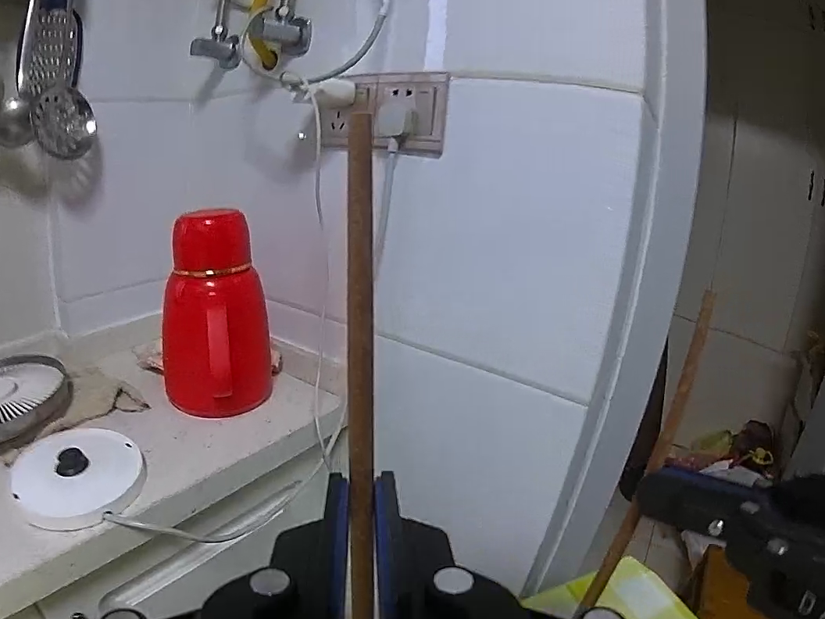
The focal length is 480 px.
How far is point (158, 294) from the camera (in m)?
0.763
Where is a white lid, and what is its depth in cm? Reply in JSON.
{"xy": [77, 474], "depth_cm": 40.7}
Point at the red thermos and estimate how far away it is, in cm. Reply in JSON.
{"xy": [216, 318], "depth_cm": 49.8}
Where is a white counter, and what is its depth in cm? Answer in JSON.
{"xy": [208, 459], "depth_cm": 49.2}
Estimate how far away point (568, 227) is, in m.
0.401
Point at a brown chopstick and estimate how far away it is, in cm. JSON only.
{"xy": [361, 326], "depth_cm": 11.4}
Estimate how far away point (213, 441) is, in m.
0.521
